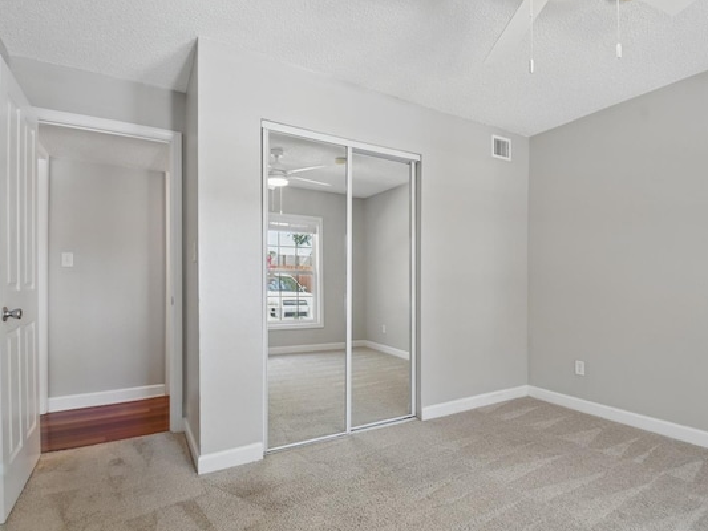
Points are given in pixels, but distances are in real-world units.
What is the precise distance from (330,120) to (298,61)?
1.35ft

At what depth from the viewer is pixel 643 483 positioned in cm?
212

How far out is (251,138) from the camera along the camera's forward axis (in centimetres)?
259

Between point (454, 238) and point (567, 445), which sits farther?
point (454, 238)

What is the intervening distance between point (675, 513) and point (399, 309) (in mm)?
2054

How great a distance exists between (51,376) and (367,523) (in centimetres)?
327

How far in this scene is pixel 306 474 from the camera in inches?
91.6

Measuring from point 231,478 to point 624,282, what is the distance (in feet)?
10.2

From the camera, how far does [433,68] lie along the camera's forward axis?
2684mm

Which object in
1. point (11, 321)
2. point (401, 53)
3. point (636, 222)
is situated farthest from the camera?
point (636, 222)

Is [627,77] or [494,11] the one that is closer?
[494,11]

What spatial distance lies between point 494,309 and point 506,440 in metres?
1.23

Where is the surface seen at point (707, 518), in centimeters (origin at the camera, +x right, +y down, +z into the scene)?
(168, 120, 181)

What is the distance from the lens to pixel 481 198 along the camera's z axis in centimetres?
358

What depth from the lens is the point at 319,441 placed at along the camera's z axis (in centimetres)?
278

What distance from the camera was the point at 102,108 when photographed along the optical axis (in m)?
2.85

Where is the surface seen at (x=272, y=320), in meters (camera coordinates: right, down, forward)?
(-0.55, 0.38, 2.81)

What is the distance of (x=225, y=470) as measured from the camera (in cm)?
240

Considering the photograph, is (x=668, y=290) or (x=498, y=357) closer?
(x=668, y=290)

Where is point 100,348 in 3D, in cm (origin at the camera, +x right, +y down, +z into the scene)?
(-232, 77, 386)

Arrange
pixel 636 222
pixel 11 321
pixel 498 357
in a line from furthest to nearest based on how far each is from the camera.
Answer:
pixel 498 357 > pixel 636 222 > pixel 11 321

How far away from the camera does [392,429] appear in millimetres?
2981

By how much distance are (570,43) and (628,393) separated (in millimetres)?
2556
